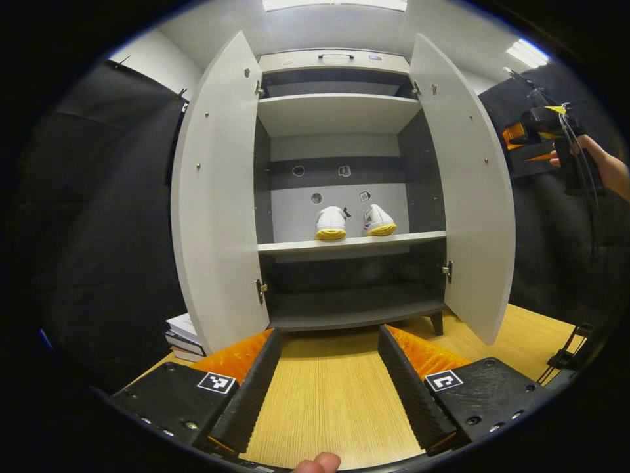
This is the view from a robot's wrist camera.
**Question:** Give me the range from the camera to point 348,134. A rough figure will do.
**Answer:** It's roughly 26in from the lens.

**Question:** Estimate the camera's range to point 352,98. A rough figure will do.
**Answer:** It's about 17in away.

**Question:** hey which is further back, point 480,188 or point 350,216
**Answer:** I think point 350,216.

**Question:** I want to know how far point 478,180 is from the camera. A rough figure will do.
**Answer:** Looks like 11in.

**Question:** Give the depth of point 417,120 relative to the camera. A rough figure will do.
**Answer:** Looks like 19in.

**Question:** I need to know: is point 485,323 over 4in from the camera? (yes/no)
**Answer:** Yes

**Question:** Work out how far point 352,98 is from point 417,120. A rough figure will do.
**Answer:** Approximately 8in.

